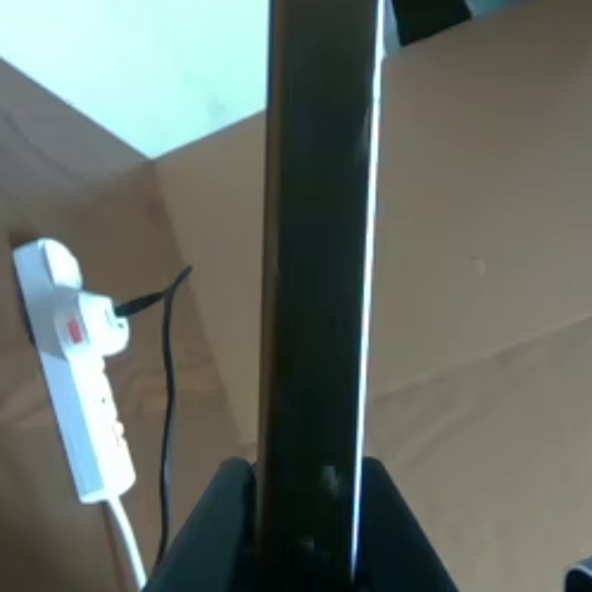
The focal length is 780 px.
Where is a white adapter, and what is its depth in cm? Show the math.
Location: (82, 334)
Edges: (54, 240), (125, 490)
Apparent size = sqrt((125 - 54)**2 + (490 - 240)**2) = 260 px
True size ~ 20.2 cm
Depth = focal length * true size / apparent size = 780 * 20.2 / 260 = 60.6 cm
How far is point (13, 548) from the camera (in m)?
0.471
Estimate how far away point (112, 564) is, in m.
0.577
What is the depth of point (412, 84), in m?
0.994
